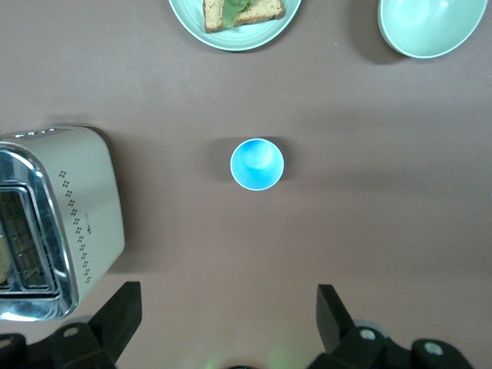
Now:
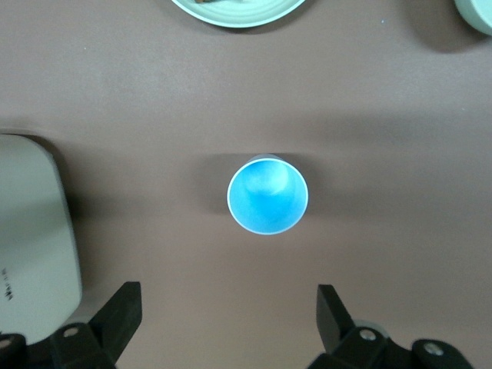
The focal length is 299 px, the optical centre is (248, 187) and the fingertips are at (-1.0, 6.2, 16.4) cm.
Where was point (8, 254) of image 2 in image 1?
[86, 206]
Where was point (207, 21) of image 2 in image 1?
[215, 46]
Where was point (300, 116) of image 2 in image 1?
[280, 110]
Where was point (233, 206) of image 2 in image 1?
[234, 171]
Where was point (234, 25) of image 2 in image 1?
[233, 49]
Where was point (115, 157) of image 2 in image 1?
[150, 141]
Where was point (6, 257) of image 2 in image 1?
[86, 207]
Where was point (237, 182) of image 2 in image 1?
[237, 155]
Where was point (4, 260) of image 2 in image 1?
[85, 208]
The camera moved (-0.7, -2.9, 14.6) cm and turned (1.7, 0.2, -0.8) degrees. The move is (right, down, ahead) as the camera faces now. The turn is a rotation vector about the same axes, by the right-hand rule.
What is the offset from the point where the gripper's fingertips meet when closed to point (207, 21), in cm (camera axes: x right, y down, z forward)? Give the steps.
Match in image 1: (215, 46)
Lens distortion: small
Without the rotation = (215, 46) rotated by (-1.7, -0.2, 0.8) degrees = (216, 56)
Shift in y = 56 - 21 = 35 px
Pixels from centre = 56 - 187 = -131 px
Depth = (focal length · move down - pixels from centre · move ahead) / shift = (299 · (-2.9) - (-131) · 14.6) / 35 = (-867.1 - (-1912.6)) / 35 = 1045.5 / 35 = 29.9 cm
Right of the camera ≈ -4.1 cm
Down from the camera ≈ -16.8 cm
From the fingertips = (right, down, depth) - fingertips = (-4.1, -16.8, 29.9) - (-1.0, 6.2, 16.4) = (-3.1, -23.0, 13.5) cm
Between the fingers? no
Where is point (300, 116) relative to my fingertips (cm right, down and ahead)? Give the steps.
Match in image 1: (280, 110)
Lens distortion: small
Without the rotation = (280, 110) rotated by (-1.7, -0.2, 0.8) degrees = (280, 120)
Shift in x = 280 - 300 = -20 px
Pixels from centre = 280 - 248 = 32 px
Depth = (focal length · move right - pixels from centre · move ahead) / shift = (299 · (-0.7) - 32 · 14.6) / (-20) = (-209.3 - 467.2) / (-20) = -676.5 / (-20) = 33.8 cm
Right of the camera = (x - centre x) · depth / focal length = (300 - 248) · 33.8 / 299 = 5.9 cm
Down from the camera = (y - centre y) · depth / focal length = (116 - 187) · 33.8 / 299 = -8.0 cm
From the fingertips = (right, down, depth) - fingertips = (5.9, -8.0, 33.8) - (-1.0, 6.2, 16.4) = (6.9, -14.2, 17.4) cm
Between the fingers? no
